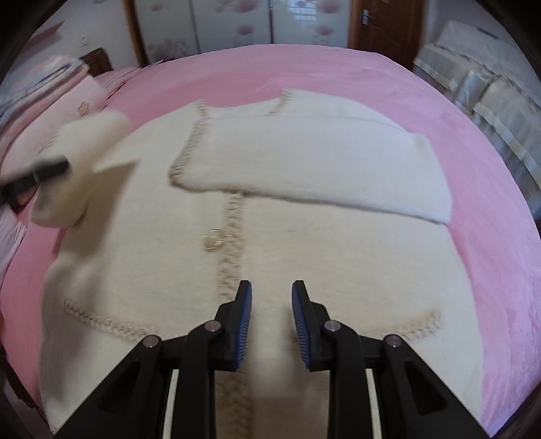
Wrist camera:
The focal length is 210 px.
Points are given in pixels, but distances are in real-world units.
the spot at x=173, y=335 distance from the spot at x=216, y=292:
0.054 m
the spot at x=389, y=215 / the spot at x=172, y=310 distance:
0.231 m
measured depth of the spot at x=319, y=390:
0.118 m
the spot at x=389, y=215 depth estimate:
0.195 m
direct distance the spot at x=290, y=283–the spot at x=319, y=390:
0.091 m
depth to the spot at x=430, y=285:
0.152 m
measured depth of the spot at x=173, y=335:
0.143 m
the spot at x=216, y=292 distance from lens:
0.162 m
